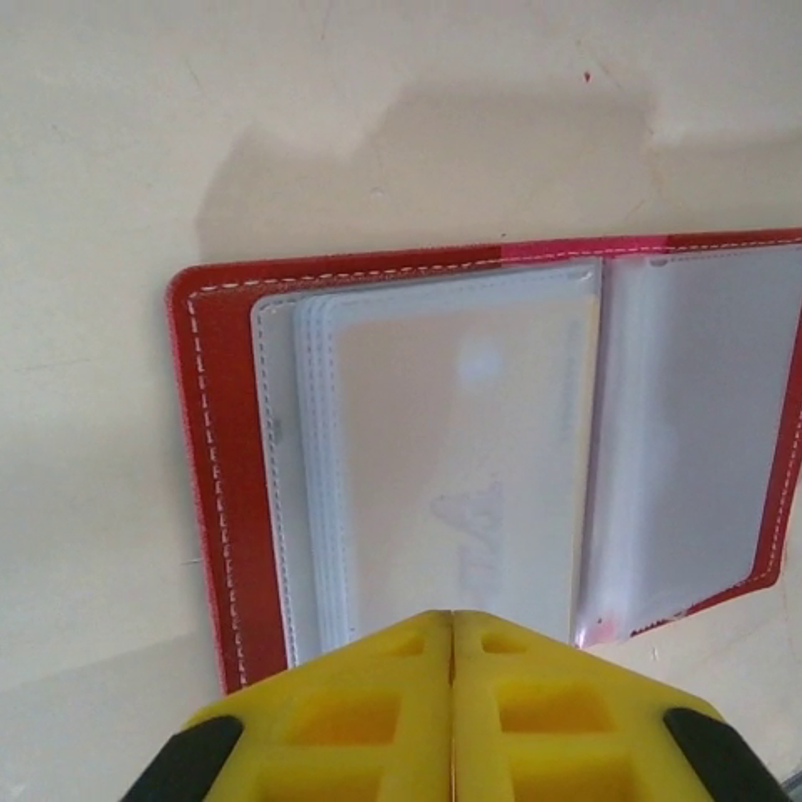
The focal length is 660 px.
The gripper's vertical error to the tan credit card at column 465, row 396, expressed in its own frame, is 2.2 cm up.
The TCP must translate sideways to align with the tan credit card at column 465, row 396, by 0.2 cm to the right.
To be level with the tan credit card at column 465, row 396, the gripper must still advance 3.6 cm.
